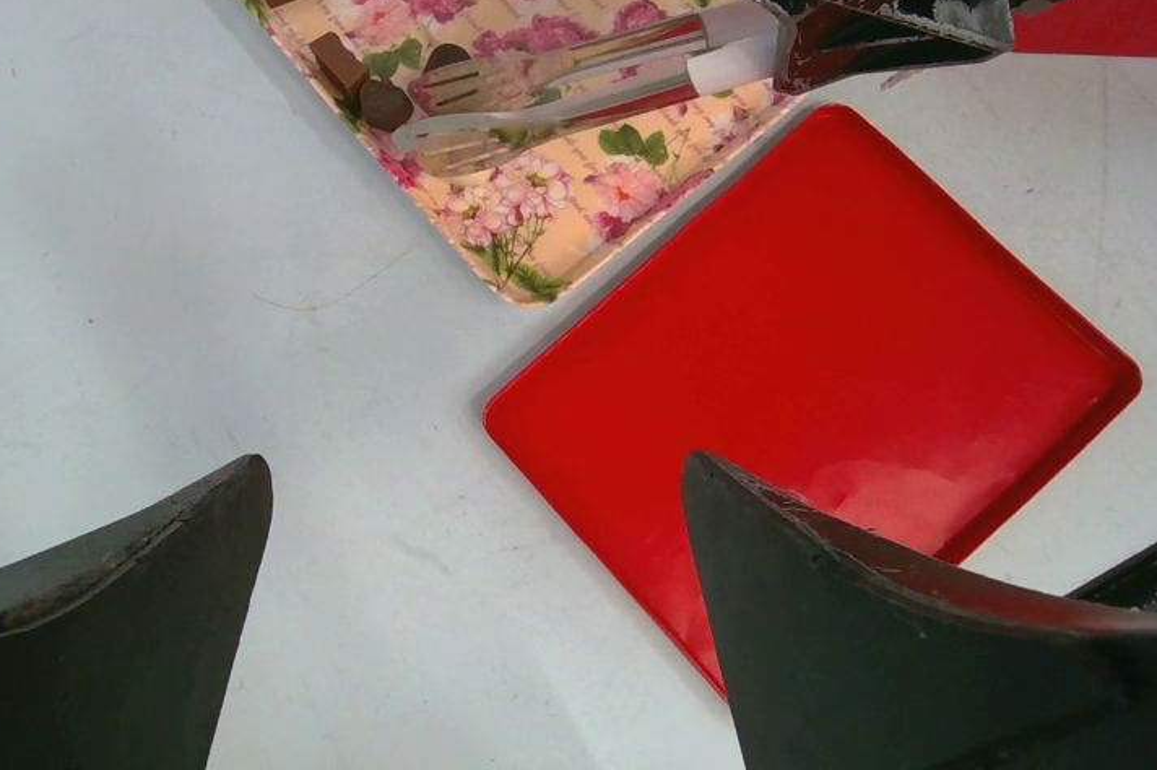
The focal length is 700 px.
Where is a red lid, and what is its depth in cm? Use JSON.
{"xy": [832, 348], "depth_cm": 34.3}
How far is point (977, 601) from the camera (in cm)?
7.0
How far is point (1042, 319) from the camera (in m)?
0.34
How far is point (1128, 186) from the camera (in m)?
0.34
